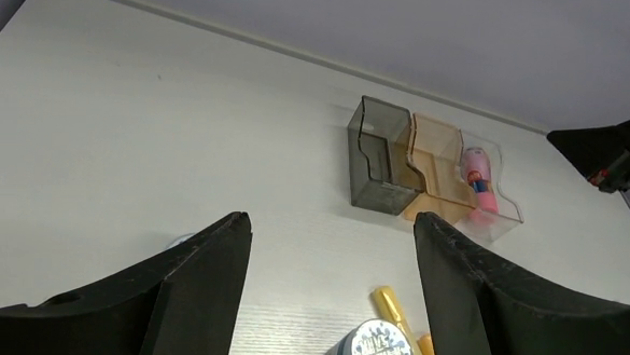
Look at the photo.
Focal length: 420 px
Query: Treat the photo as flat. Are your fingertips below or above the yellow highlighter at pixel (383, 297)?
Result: The fingertips appear above the yellow highlighter at pixel (383, 297) in the photo.
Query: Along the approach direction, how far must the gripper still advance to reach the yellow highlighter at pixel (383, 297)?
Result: Roughly 4.4 inches ahead of the tips.
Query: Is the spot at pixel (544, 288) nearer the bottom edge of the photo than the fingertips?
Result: Yes.
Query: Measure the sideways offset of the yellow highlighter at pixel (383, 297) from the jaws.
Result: From here, 1.9 inches right.
